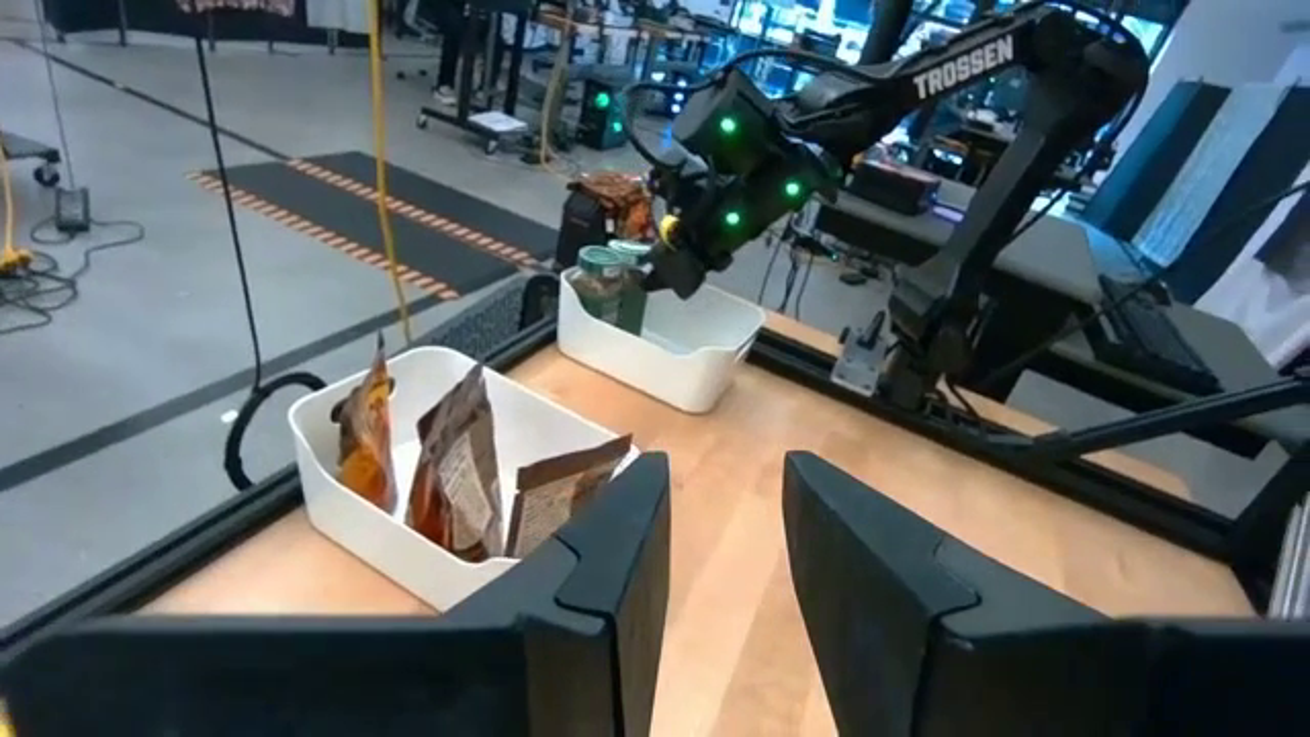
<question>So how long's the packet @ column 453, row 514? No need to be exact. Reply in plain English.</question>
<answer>About 9cm.</answer>
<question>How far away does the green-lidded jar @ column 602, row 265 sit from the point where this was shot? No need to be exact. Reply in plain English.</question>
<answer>Maybe 65cm.</answer>
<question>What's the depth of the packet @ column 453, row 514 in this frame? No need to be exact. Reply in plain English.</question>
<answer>37cm, roughly.</answer>
